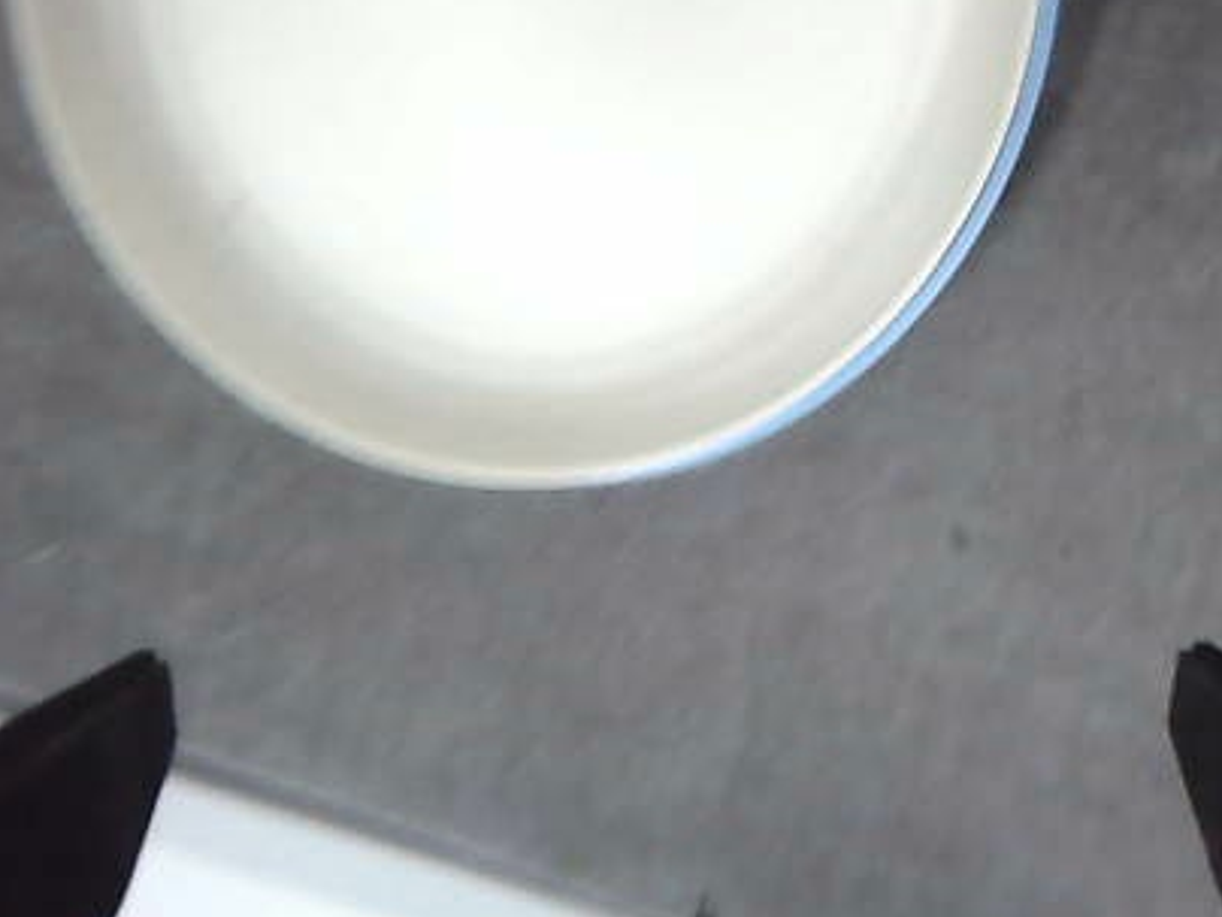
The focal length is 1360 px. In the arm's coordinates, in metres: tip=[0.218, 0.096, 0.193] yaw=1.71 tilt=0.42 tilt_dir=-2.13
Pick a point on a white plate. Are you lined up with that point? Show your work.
White plate: pixel (530, 40)
Where the gripper would land: (936, 429)
Offset right in the image ~ -0.087 m
Offset up in the image ~ 0.080 m
Image right, in the arm's axes = (cos(yaw), sin(yaw)) = (cos(1.71), sin(1.71)) = (-0.139, 0.990)
Image up, in the arm's axes = (-sin(yaw), cos(yaw)) = (-0.990, -0.139)
Move = offset right * image right + offset up * image up = -0.087 * (-0.139, 0.990) + 0.080 * (-0.990, -0.139) = (-0.067, -0.097) m
Target = tip + move = (0.218, 0.096) + (-0.067, -0.097) = (0.151, -0.001) m
Distance to move = sqrt((-0.067)**2 + (-0.097)**2) = 0.118 m
Lined up (within 0.02 m)? 0.118 >= 0.02, so no
